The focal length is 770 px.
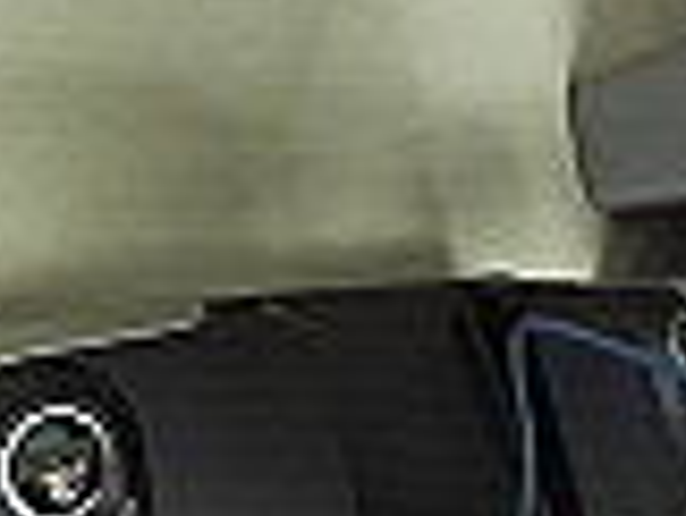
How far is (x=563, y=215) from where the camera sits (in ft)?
3.733

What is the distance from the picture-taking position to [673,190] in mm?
1085

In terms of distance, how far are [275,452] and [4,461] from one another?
15.1 centimetres

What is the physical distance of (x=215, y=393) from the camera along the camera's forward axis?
419 mm

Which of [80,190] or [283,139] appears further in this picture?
[283,139]

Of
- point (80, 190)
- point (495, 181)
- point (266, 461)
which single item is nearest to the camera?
point (266, 461)

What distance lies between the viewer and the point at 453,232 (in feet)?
3.244

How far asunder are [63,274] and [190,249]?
0.434ft

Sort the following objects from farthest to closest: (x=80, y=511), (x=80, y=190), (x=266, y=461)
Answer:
(x=80, y=190)
(x=266, y=461)
(x=80, y=511)

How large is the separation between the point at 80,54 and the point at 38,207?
16.1cm

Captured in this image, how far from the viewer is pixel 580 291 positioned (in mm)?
632

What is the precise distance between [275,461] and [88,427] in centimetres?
11.5

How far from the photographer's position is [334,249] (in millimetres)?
859

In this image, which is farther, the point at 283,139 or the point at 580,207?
the point at 580,207

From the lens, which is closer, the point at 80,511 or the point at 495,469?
the point at 80,511

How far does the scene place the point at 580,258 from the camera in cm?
114.9

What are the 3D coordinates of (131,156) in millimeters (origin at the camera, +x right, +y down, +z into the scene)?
(-204, -98, 716)

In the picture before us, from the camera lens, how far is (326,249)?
85.2 centimetres

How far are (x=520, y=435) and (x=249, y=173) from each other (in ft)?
1.247

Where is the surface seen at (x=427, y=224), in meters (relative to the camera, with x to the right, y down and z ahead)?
(0.100, -0.043, 0.963)

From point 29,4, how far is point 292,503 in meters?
0.520

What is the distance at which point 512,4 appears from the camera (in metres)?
1.141

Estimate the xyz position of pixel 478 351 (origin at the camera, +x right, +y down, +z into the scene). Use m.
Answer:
(0.099, 0.069, 0.604)
